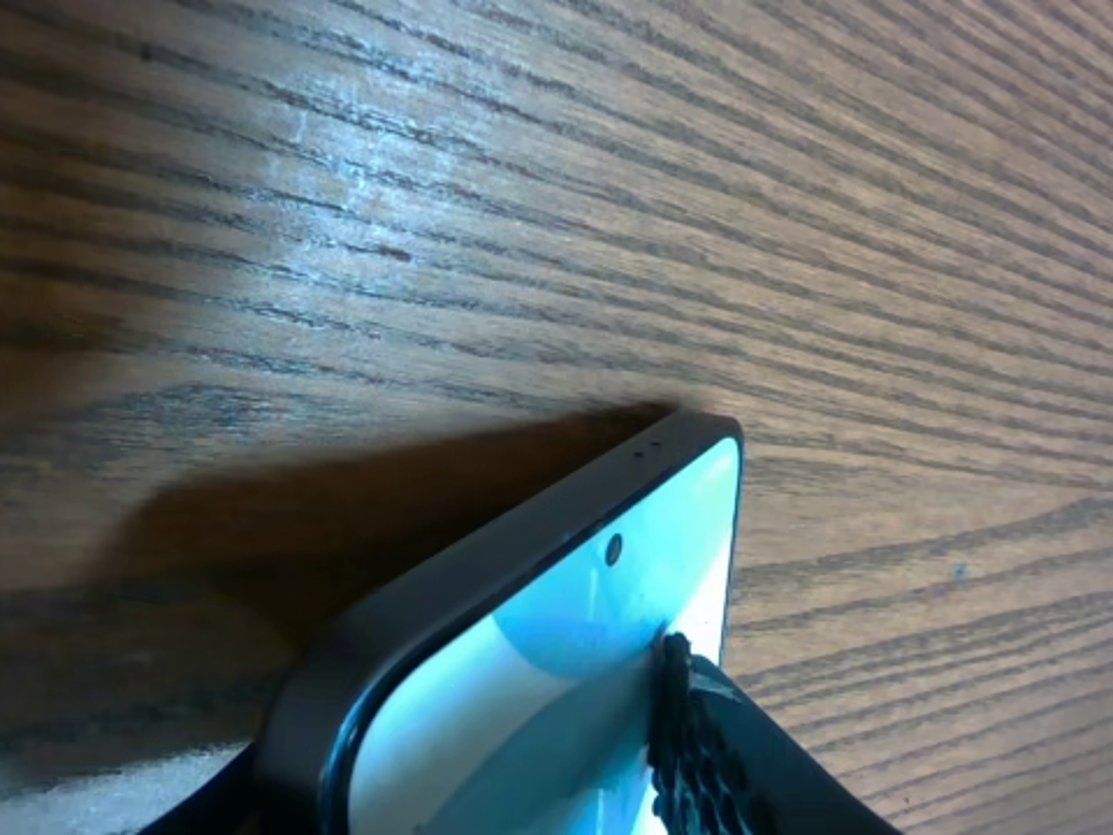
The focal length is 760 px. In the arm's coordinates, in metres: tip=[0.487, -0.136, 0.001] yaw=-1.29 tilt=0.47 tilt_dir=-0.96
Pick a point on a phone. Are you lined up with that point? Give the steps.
Phone: at (460, 722)
Spot straight below the gripper: (523, 685)
Error right in the image: about -0.015 m
Error up in the image: about 0.015 m (as if seen from straight overhead; perspective puts the point's pixel below the landing spot)
Image right, in the arm's axes = (cos(yaw), sin(yaw)) = (cos(-1.29), sin(-1.29)) = (0.277, -0.961)
Image up, in the arm's axes = (-sin(yaw), cos(yaw)) = (0.961, 0.277)
Move = error right * image right + error up * image up = -0.015 * (0.277, -0.961) + 0.015 * (0.961, 0.277) = (0.010, 0.019) m
Target = tip + move = (0.487, -0.136) + (0.010, 0.019) = (0.497, -0.117) m
Distance to move = sqrt(0.010^2 + 0.019^2) = 0.021 m
Lined up (within 0.02 m)? 0.021 >= 0.02, so no
